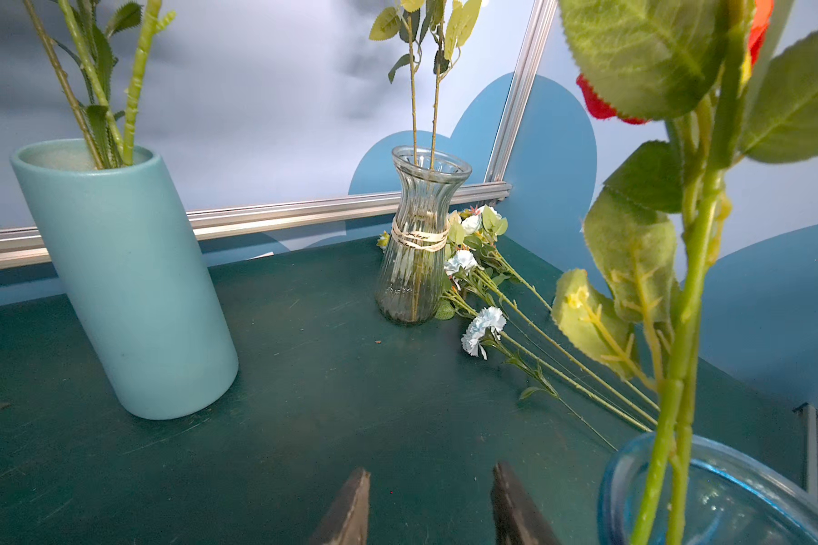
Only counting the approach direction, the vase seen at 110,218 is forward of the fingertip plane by 12.5 cm.
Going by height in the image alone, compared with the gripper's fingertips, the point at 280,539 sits lower.
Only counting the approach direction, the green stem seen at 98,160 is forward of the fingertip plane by 15.6 cm.
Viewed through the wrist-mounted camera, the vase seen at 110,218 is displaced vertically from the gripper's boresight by 4.2 cm up.
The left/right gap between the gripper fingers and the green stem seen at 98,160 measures 22.0 cm to the left.
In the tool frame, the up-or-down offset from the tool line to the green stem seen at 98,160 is 7.1 cm up.
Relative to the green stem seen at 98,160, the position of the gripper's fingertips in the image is lower.
